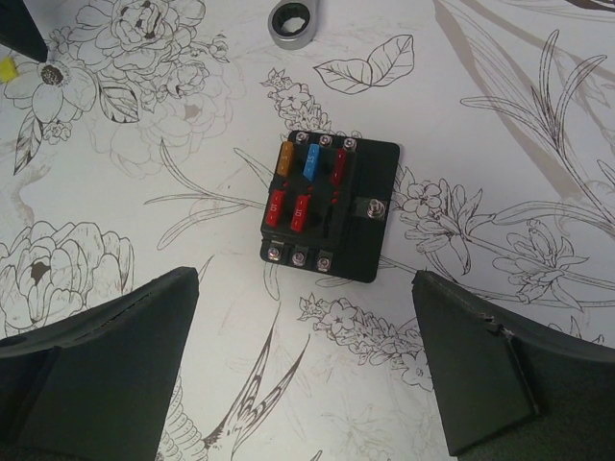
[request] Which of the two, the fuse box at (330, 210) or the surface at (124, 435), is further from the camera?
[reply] the fuse box at (330, 210)
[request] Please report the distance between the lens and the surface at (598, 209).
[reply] 204 millimetres
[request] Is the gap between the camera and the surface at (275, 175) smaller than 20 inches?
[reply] yep
